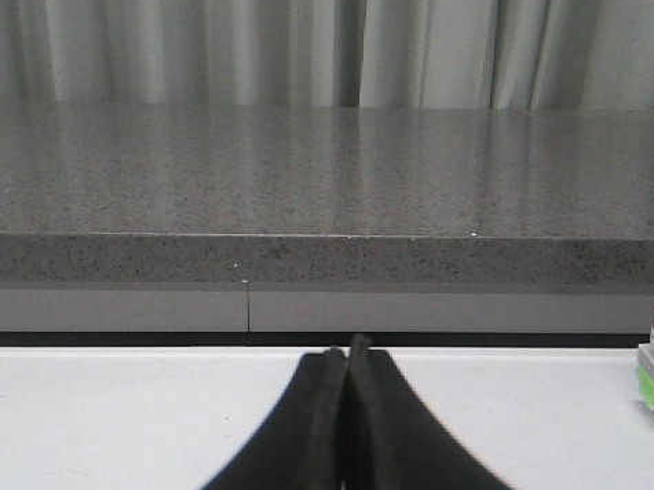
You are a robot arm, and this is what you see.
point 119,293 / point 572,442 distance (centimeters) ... 35
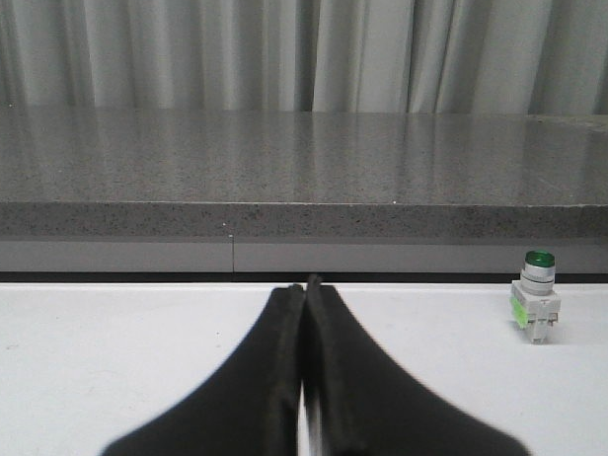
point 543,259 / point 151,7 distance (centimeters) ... 90
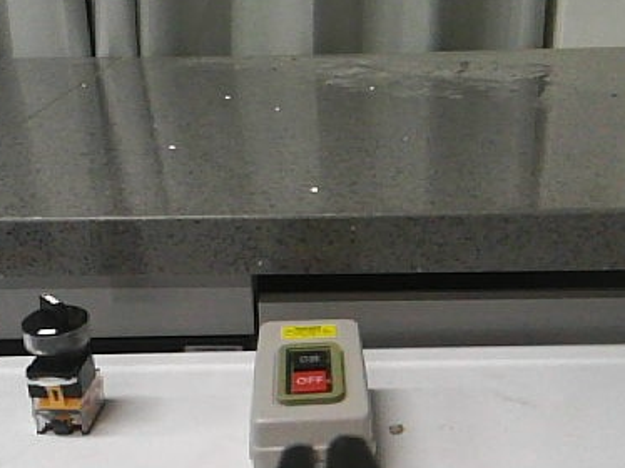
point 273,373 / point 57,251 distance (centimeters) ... 18
